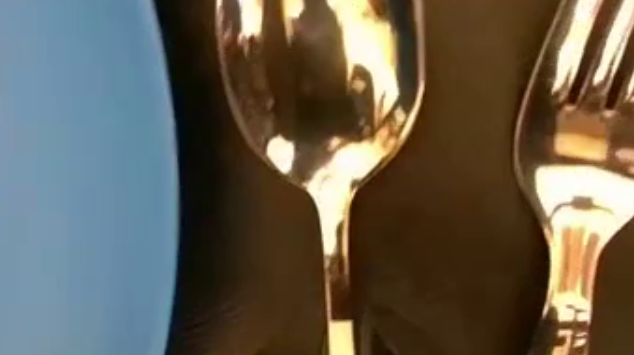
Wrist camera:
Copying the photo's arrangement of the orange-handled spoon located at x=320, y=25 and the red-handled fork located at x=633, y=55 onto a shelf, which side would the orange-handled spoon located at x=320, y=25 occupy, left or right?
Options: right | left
left
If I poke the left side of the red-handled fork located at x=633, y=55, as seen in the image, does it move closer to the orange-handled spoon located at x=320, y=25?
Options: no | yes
no
